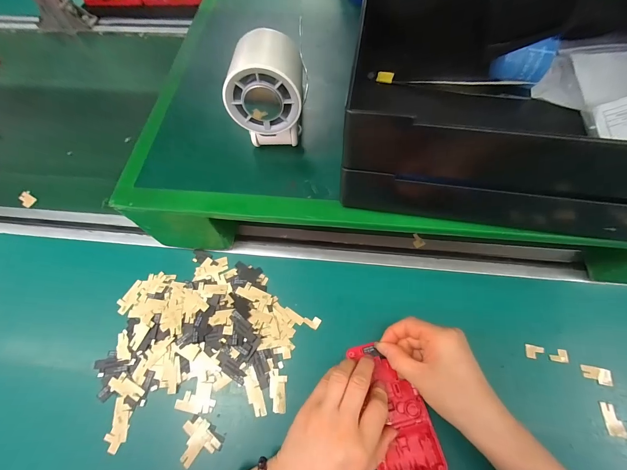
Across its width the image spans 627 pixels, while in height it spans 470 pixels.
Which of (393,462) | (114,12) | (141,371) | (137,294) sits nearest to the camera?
(393,462)

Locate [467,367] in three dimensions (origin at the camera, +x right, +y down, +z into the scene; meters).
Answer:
(0.132, 0.113, 0.249)

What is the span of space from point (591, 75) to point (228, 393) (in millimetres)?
426

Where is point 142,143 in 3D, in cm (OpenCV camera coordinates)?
(-18.1, -9.7, 30.7)

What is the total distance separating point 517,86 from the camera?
231 mm

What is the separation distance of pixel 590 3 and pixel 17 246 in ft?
3.337

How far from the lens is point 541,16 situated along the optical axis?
0.949ft

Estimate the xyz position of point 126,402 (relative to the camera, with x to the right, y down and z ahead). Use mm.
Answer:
(-194, 174, 302)

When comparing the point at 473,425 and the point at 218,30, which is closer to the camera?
the point at 473,425

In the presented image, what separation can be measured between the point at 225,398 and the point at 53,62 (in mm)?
670

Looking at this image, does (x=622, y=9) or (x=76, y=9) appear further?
(x=76, y=9)

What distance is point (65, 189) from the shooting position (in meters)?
0.616

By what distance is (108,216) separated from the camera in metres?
0.390

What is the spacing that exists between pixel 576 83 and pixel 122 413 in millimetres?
504

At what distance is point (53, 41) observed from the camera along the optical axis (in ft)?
1.747

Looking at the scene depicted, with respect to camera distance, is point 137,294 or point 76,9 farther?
point 76,9

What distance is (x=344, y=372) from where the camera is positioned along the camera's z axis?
27.0 cm

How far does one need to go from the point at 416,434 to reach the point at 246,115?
1.112 ft

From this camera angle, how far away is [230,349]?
0.317m

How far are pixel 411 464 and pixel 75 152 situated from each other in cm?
79.3

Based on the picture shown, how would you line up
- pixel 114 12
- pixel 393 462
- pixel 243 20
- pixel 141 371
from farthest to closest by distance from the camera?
pixel 114 12 > pixel 243 20 > pixel 141 371 > pixel 393 462

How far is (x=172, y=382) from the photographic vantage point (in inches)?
11.99

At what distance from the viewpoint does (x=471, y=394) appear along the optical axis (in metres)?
0.243
